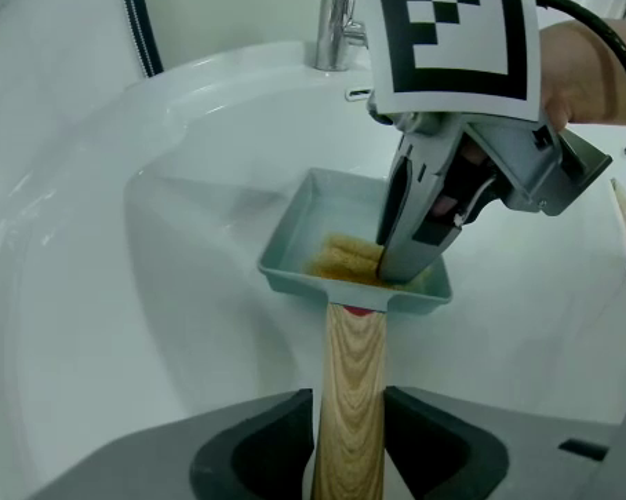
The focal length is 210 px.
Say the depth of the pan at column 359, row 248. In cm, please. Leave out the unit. 16.5
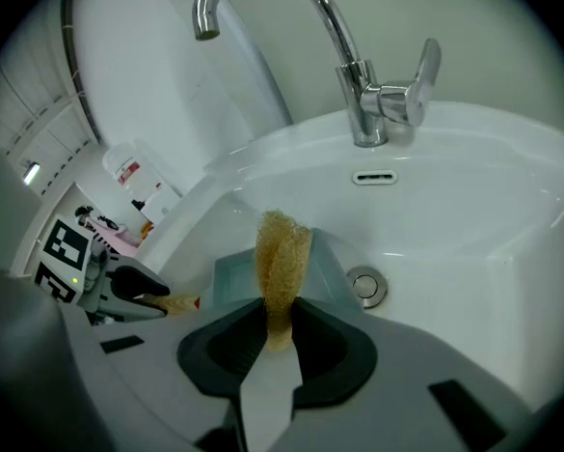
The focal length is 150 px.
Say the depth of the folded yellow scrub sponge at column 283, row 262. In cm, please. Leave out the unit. 10.2
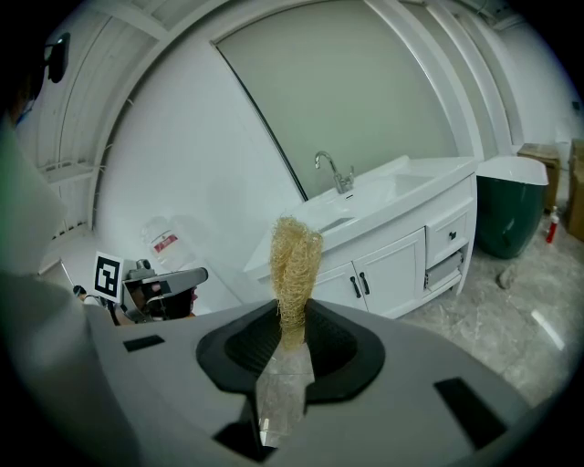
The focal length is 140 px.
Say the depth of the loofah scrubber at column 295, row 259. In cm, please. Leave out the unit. 10.3
